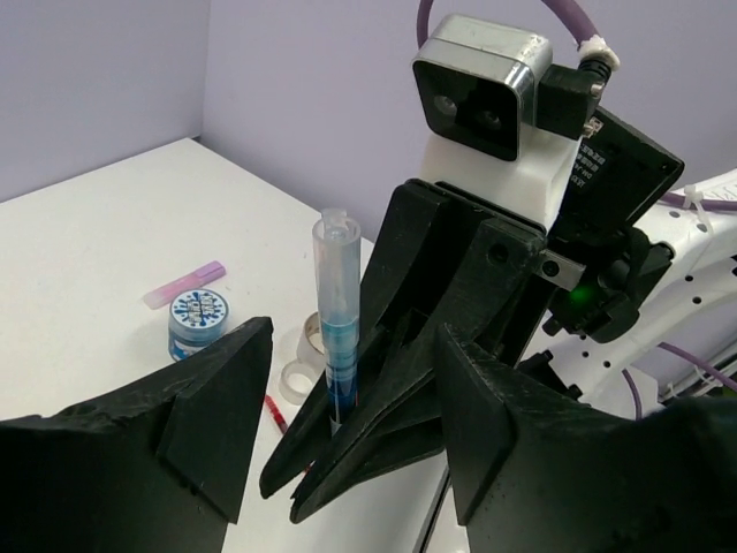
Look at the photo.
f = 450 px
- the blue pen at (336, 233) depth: 10.5 cm.
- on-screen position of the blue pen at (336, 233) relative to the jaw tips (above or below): Above.
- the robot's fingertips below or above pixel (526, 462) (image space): Above.
